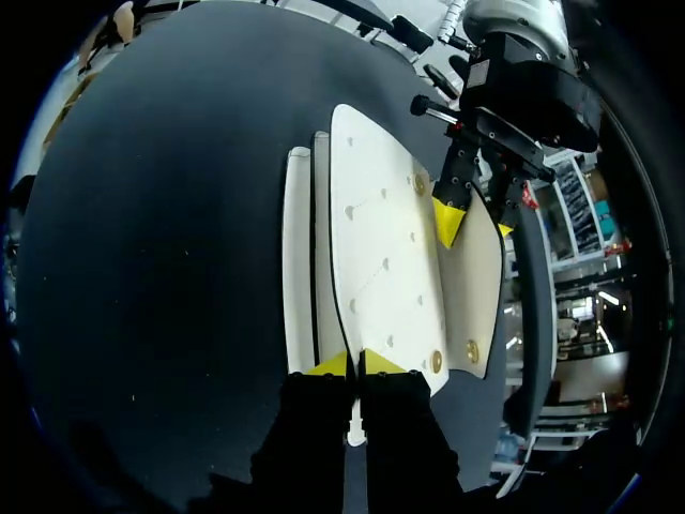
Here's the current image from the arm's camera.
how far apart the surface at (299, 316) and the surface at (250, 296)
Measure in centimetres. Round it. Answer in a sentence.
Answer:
The surface at (250, 296) lies at a distance from the surface at (299, 316) of about 3 centimetres.
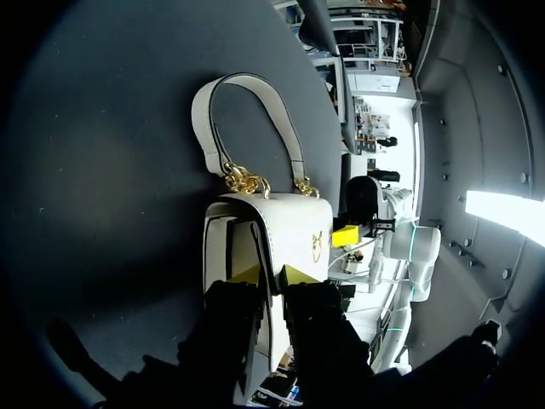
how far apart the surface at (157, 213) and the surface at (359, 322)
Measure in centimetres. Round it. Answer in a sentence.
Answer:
The surface at (359, 322) lies at a distance from the surface at (157, 213) of about 656 centimetres.
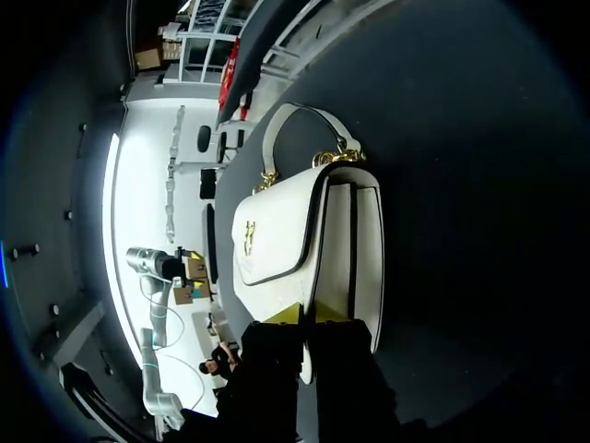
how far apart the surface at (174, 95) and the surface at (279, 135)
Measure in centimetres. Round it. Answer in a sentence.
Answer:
The surface at (279, 135) lies at a distance from the surface at (174, 95) of about 373 centimetres.
